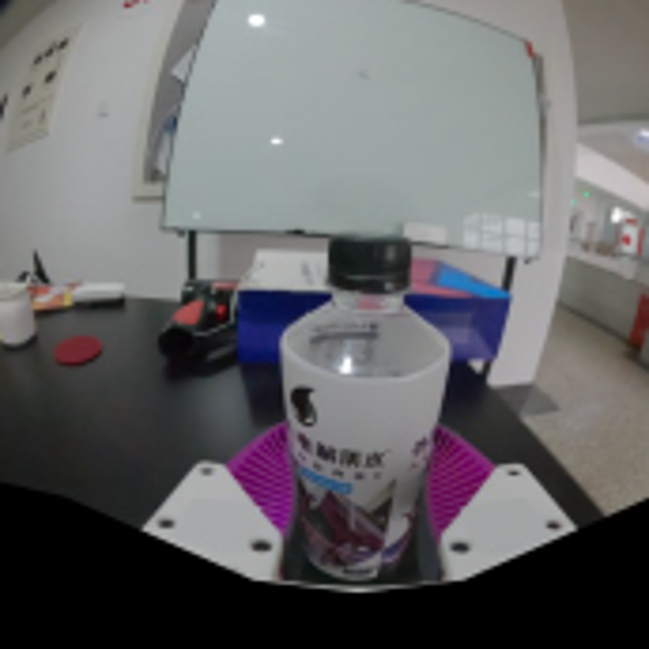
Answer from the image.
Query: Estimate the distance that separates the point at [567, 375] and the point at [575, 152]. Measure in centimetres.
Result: 160.1 centimetres
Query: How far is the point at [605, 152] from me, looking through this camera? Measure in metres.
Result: 2.895 metres
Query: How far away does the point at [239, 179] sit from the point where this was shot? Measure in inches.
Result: 32.8 inches
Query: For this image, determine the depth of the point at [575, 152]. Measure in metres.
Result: 1.179 metres
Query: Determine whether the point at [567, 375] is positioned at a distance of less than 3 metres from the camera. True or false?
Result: True
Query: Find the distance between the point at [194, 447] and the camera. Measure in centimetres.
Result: 27.3 centimetres
